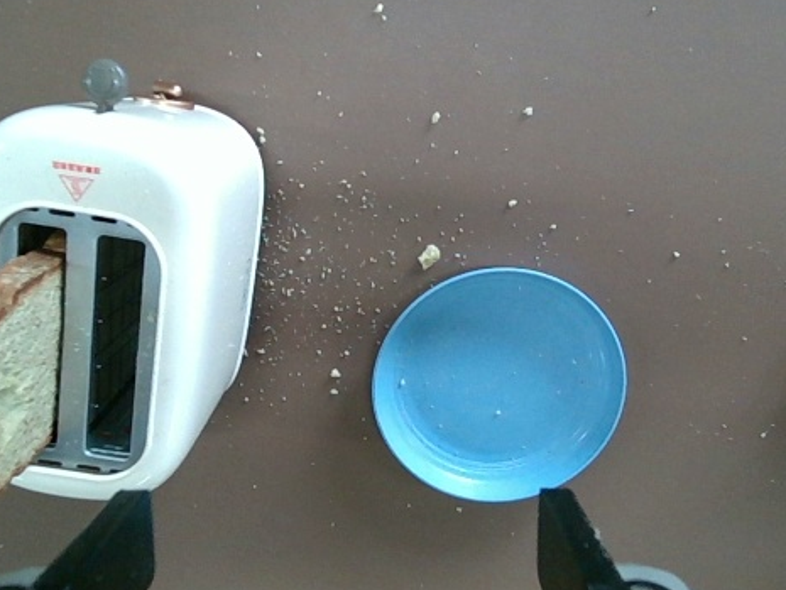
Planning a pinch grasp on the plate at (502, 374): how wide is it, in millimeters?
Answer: 197 millimeters.
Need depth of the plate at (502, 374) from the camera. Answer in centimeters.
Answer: 52.4 centimeters.
